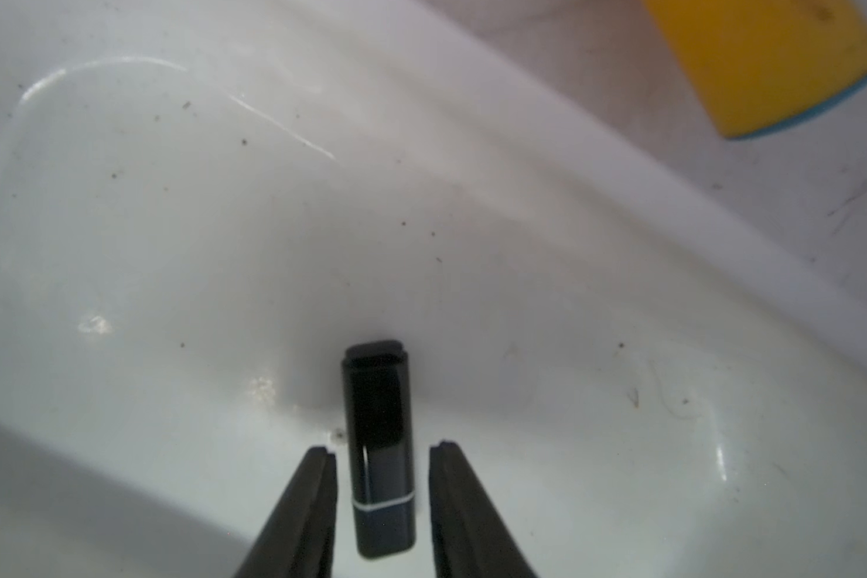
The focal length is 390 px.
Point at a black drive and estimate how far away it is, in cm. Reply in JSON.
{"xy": [375, 403], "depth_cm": 10.1}
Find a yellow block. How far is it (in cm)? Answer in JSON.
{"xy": [730, 9], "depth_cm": 7.4}
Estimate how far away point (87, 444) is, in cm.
11.0
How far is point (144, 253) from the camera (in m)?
0.100
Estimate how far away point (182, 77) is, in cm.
9.2
